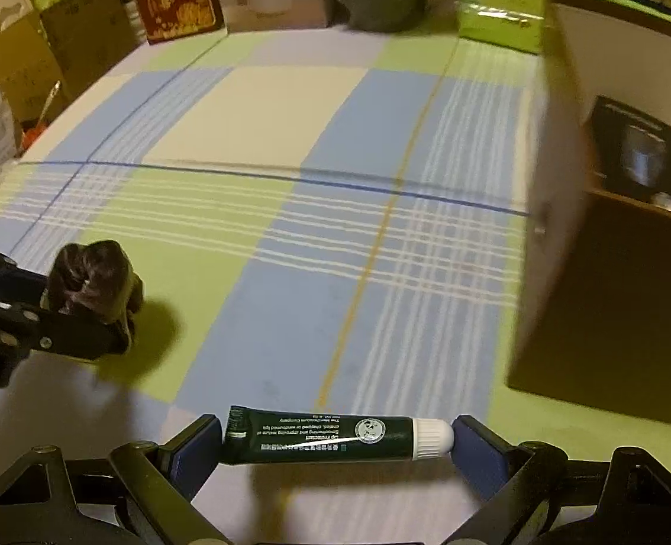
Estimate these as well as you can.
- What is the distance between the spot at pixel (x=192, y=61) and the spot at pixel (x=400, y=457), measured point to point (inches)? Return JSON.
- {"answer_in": 19.8}
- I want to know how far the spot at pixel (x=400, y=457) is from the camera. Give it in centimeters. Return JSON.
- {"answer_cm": 12.8}
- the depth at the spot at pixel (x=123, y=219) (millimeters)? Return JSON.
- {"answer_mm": 300}
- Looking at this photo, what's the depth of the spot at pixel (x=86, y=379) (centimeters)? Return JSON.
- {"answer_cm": 21.5}
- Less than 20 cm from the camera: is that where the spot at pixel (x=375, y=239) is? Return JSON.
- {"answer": false}
